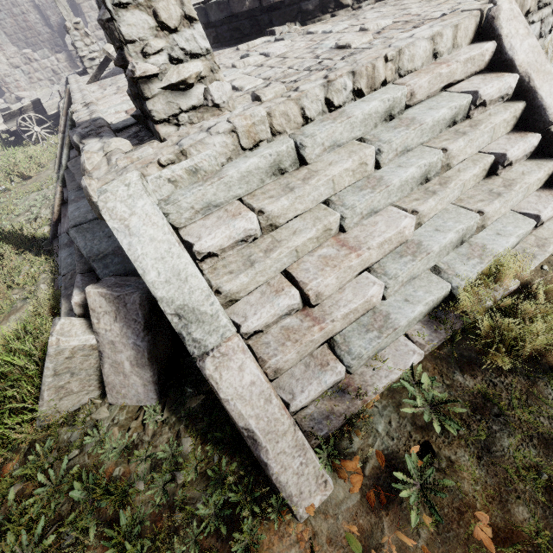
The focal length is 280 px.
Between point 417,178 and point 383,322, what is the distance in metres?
1.25

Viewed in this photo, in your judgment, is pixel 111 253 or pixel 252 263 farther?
pixel 111 253

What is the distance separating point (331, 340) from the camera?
216 cm

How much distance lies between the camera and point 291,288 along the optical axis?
6.57 feet

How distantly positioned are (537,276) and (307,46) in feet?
12.7

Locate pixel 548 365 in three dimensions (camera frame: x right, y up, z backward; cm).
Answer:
(192, -63, -195)

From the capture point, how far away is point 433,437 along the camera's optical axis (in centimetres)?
185

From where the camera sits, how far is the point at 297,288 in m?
2.08

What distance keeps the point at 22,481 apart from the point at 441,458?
310 cm

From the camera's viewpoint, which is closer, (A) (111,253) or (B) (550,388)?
(B) (550,388)

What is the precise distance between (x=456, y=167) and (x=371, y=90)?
1.05 meters

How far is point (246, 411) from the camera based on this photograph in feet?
5.74

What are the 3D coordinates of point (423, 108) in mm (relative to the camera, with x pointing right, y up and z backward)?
(1310, 1495, -2459)

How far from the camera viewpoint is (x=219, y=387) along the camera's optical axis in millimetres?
1726

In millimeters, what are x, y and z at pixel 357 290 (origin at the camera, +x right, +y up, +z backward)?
(620, -109, -2123)

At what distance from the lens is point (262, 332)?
78.8 inches

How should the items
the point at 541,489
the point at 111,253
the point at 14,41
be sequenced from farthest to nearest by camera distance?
the point at 14,41, the point at 111,253, the point at 541,489

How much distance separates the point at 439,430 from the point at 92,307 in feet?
8.74

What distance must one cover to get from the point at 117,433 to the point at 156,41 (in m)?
3.08

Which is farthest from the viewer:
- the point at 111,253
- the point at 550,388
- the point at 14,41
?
the point at 14,41

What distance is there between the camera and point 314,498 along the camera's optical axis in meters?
1.80

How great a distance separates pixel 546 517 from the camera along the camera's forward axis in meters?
1.54

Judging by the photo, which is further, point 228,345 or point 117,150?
point 117,150
